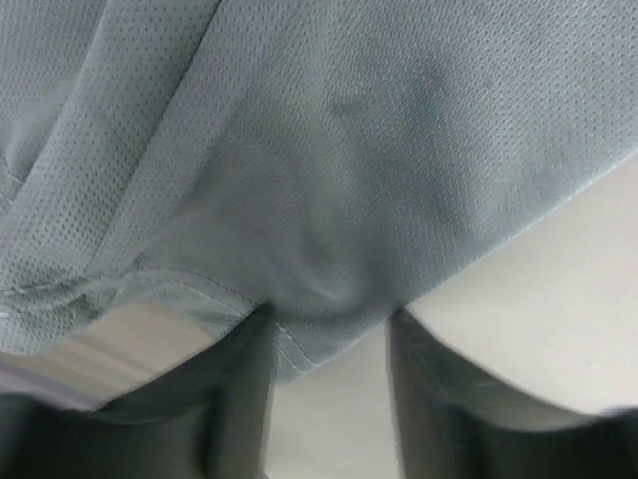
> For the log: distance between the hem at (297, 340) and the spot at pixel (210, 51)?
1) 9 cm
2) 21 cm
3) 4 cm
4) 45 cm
1
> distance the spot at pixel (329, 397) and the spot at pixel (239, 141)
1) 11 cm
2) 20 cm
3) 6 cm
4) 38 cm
1
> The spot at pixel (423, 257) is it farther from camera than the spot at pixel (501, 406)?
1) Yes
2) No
1
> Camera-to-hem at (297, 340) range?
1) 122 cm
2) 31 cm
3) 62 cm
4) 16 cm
4
